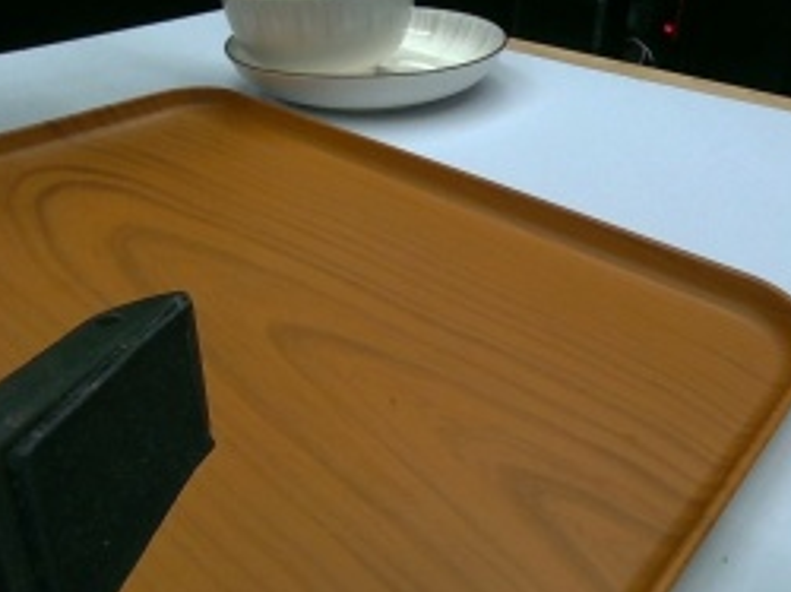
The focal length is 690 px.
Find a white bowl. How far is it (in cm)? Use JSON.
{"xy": [321, 30], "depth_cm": 37.7}
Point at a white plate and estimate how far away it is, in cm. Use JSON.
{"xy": [450, 45], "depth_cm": 46.0}
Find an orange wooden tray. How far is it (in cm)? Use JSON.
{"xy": [507, 381], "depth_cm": 21.1}
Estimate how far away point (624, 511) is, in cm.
17.1
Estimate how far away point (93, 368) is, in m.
0.070
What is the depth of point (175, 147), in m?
0.360
